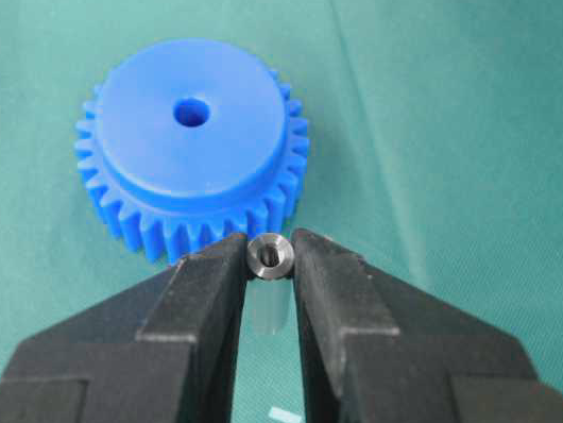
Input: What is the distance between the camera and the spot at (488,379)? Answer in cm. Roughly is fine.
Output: Roughly 8 centimetres
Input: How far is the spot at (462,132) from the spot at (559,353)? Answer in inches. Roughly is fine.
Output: Roughly 4 inches
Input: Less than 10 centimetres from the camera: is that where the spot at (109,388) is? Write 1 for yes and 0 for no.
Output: 1
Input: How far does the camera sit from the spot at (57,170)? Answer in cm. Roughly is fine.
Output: Roughly 26 centimetres
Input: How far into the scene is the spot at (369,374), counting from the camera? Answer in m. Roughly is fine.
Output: Roughly 0.08 metres
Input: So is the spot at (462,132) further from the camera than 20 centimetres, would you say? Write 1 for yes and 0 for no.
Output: 1
